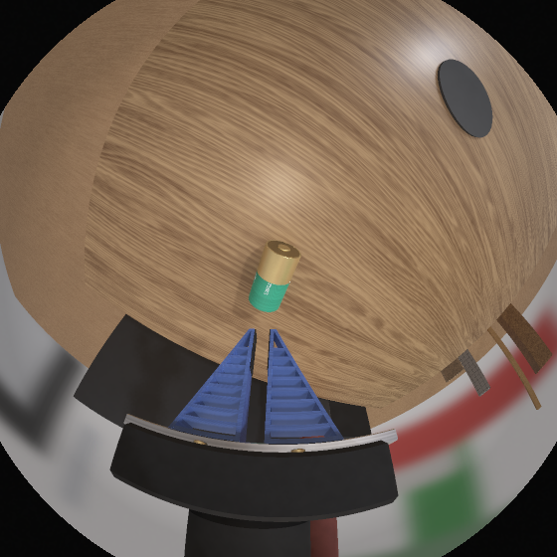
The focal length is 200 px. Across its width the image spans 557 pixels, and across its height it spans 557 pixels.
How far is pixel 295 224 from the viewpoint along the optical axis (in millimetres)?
178

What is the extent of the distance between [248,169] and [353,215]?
0.103m

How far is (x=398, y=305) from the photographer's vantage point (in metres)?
0.229

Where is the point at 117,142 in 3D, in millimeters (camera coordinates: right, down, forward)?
(-165, -139, 125)

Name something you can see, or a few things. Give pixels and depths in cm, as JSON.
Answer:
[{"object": "battery", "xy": [274, 275], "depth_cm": 16.8}]

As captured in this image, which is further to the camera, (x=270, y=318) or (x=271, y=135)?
(x=270, y=318)

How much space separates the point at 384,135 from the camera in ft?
0.423

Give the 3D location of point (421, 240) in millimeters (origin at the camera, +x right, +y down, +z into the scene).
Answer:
(158, -42, 180)

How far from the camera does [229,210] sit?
0.171 meters

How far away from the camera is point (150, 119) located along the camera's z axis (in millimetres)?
118

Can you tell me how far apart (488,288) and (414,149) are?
11.60 inches

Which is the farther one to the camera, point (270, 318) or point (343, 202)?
point (270, 318)

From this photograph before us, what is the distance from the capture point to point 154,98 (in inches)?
4.21

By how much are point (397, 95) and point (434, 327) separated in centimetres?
32.6

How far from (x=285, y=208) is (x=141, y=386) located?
1.870ft

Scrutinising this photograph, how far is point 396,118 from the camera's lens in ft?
0.387

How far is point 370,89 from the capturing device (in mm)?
106

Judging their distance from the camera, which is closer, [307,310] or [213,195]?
[213,195]
